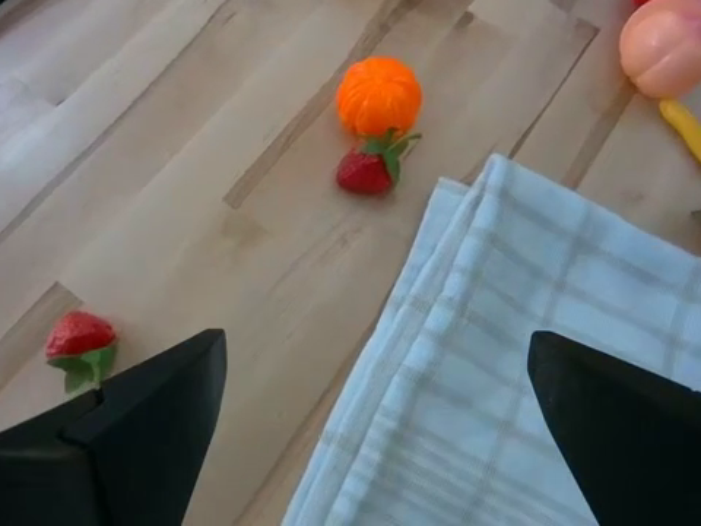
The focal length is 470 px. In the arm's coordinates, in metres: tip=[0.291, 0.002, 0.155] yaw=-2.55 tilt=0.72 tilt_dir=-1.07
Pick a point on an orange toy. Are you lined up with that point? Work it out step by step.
Orange toy: at (380, 95)
Where the gripper would land if lowered straight down: (337, 405)
Offset right in the image ≈ 0.024 m
Offset up in the image ≈ 0.174 m
Image right, in the arm's axes = (cos(yaw), sin(yaw)) = (cos(-2.55), sin(-2.55)) = (-0.830, -0.558)
Image up, in the arm's axes = (-sin(yaw), cos(yaw)) = (0.558, -0.830)
Move = offset right × image right + offset up × image up = 0.024 × (-0.830, -0.558) + 0.174 × (0.558, -0.830) = (0.077, -0.158) m
New position = tip + move = (0.291, 0.002) + (0.077, -0.158) = (0.368, -0.156) m
Length of the move = √(0.077² + (-0.158)²) = 0.176 m
Lined up (within 0.02 m)? 0.176 ≥ 0.02, so no
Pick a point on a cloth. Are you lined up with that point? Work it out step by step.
Cloth: at (438, 455)
Where the gripper would land if lowered straight down: (337, 405)
Offset right in the image ≈ 0.048 m
Offset up in the image ≈ -0.024 m
Image right, in the arm's axes = (cos(yaw), sin(yaw)) = (cos(-2.55), sin(-2.55)) = (-0.830, -0.558)
Image up, in the arm's axes = (-sin(yaw), cos(yaw)) = (0.558, -0.830)
Move = offset right × image right + offset up × image up = 0.048 × (-0.830, -0.558) + (-0.024) × (0.558, -0.830) = (-0.053, -0.007) m
New position = tip + move = (0.291, 0.002) + (-0.053, -0.007) = (0.238, -0.005) m
Length of the move = √((-0.053)² + (-0.007)²) = 0.053 m
Lined up (within 0.02 m)? 0.053 ≥ 0.02, so no
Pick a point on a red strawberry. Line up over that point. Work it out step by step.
Red strawberry: at (370, 165)
Where the gripper would land if lowered straight down: (337, 405)
Offset right in the image ≈ 0.019 m
Offset up in the image ≈ 0.133 m
Image right, in the arm's axes = (cos(yaw), sin(yaw)) = (cos(-2.55), sin(-2.55)) = (-0.830, -0.558)
Image up, in the arm's axes = (-sin(yaw), cos(yaw)) = (0.558, -0.830)
Move = offset right × image right + offset up × image up = 0.019 × (-0.830, -0.558) + 0.133 × (0.558, -0.830) = (0.058, -0.121) m
New position = tip + move = (0.291, 0.002) + (0.058, -0.121) = (0.349, -0.119) m
Length of the move = √(0.058² + (-0.121)²) = 0.134 m
Already lined up (within 0.02 m)? 0.134 ≥ 0.02, so no
